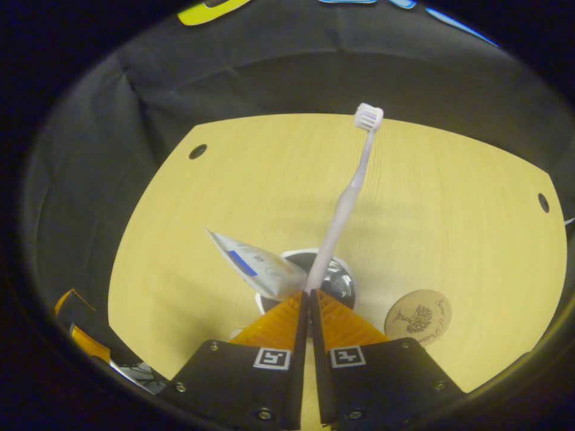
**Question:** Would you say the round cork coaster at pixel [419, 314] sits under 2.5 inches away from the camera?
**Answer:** No.

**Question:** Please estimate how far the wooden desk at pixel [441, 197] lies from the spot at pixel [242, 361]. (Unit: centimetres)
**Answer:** 30.8

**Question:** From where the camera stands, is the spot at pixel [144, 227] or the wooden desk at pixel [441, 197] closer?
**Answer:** wooden desk at pixel [441, 197]

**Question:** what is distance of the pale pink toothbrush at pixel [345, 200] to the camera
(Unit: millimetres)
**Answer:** 153

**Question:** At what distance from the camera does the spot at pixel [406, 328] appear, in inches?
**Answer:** 6.0

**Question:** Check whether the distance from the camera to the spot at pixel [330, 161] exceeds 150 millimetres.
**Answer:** Yes.

